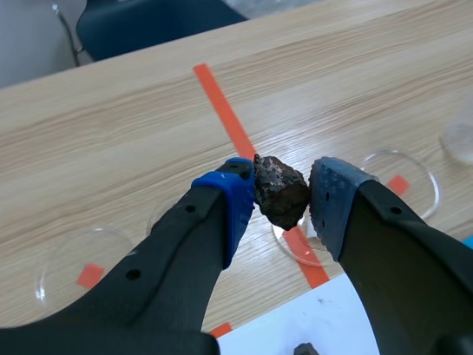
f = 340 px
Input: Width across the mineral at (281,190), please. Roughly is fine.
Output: approximately 0.02 metres
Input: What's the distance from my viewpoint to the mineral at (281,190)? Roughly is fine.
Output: approximately 0.14 metres
